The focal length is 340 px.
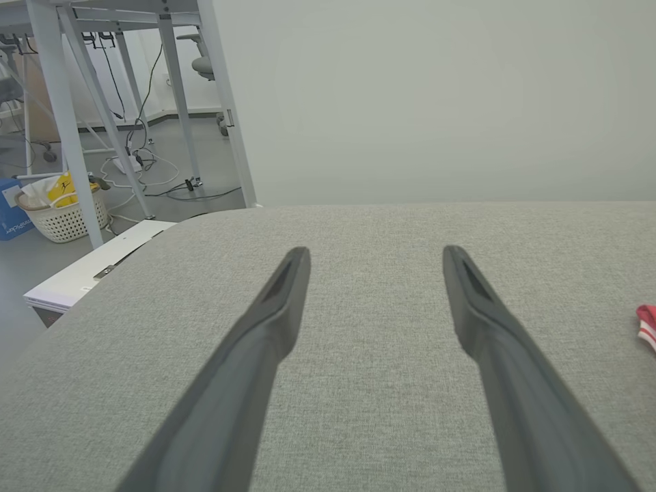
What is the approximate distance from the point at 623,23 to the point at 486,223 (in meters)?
0.436

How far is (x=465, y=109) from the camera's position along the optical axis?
22.84 inches

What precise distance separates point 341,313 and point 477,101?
0.499 metres

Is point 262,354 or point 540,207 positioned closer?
point 262,354

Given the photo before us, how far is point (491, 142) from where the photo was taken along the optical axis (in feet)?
1.975

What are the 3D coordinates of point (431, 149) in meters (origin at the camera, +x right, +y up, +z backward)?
(0.206, 0.193, -0.636)

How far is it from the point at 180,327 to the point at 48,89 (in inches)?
37.28

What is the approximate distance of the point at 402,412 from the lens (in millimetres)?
211

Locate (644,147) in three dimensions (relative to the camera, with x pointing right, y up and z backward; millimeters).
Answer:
(593, 185, -544)

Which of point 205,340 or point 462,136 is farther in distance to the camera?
point 462,136

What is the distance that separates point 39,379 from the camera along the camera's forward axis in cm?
28.2

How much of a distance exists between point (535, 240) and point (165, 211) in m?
1.451

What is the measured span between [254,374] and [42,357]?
0.341m

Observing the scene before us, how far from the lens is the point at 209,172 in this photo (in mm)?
1825

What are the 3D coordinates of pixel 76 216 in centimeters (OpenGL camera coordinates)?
(-93.8, 11.1, -131.8)

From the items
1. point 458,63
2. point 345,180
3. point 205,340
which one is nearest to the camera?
point 205,340

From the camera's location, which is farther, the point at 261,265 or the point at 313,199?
the point at 313,199

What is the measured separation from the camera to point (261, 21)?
0.576m

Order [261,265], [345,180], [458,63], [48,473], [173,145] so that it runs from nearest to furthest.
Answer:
[48,473] < [261,265] < [458,63] < [345,180] < [173,145]

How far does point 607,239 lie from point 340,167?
493 millimetres

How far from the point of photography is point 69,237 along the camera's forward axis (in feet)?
4.451

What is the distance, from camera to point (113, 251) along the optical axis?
841mm

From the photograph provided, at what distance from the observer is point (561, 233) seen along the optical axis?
0.345 m
